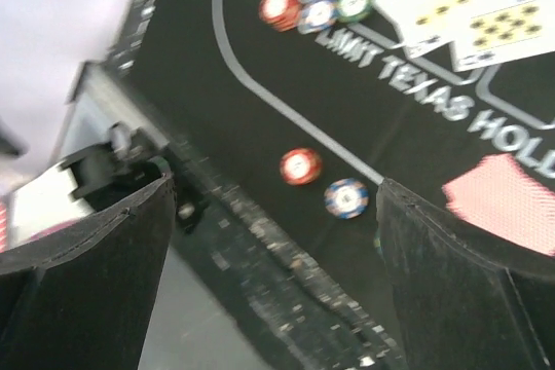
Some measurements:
Which way could the face-up card at (522,22) slide in the image and risk hitting the red-white chip at (301,164), left or right? left
If you cropped inward from the left edge of this photo, which would be cut off first, the red-white chip at (301,164) or the face-up card at (522,22)? the red-white chip
